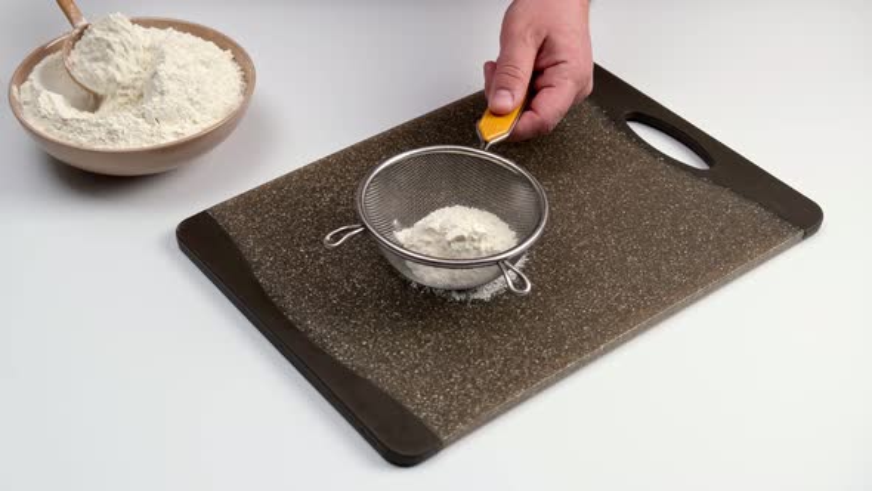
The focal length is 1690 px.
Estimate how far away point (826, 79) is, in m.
1.445
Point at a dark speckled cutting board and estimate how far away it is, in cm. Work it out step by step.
Position in the image: (501, 342)
Opposite edges: (253, 320), (807, 200)
Apparent size = √((807 − 253)² + (320 − 200)²) = 567 px
Real size ≈ 39.9 cm
Depth = focal length × real size ÷ apparent size = 1690 × 39.9 ÷ 567 = 118.9 cm
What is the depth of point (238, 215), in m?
1.225
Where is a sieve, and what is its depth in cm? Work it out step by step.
Position in the image: (451, 187)
Opposite edges: (324, 240), (543, 195)
Apparent size = √((543 − 324)² + (240 − 195)²) = 224 px
Real size ≈ 16.0 cm
Depth = focal length × real size ÷ apparent size = 1690 × 16.0 ÷ 224 = 120.7 cm
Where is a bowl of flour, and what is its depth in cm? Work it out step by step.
Position in the image: (133, 96)
Opposite edges: (12, 111), (254, 79)
Apparent size = √((254 − 12)² + (111 − 79)²) = 244 px
Real size ≈ 18.0 cm
Depth = focal length × real size ÷ apparent size = 1690 × 18.0 ÷ 244 = 124.7 cm
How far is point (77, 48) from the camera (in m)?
1.254
